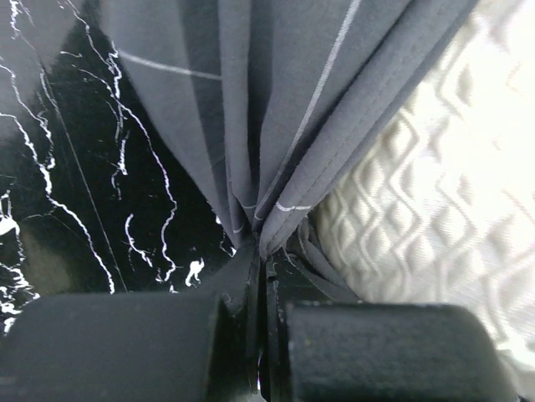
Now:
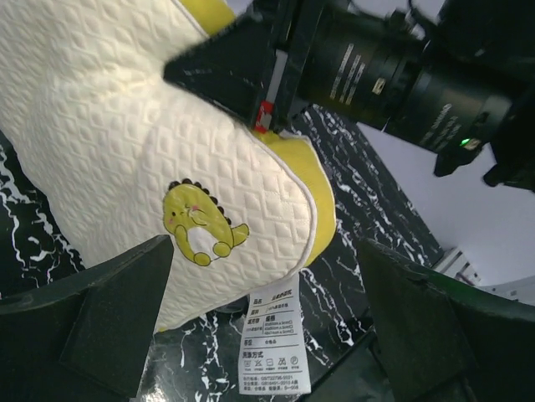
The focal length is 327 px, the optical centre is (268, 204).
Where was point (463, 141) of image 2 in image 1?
out of view
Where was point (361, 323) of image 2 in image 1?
out of view
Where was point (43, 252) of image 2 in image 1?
out of view
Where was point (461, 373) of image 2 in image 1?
on the gripper
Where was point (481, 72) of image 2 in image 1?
out of view
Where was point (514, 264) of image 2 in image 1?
out of view
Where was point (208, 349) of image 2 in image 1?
out of view
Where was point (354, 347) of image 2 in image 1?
out of view
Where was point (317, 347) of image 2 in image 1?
out of view
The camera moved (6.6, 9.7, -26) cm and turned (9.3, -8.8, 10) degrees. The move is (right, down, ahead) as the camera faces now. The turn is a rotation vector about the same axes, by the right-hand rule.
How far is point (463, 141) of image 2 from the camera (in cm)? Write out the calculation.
Match in image 1: out of view, so can't triangulate
Depth ~ 17.5 cm
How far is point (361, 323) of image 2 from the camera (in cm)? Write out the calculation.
Match in image 1: out of view, so can't triangulate
Depth ~ 53.6 cm
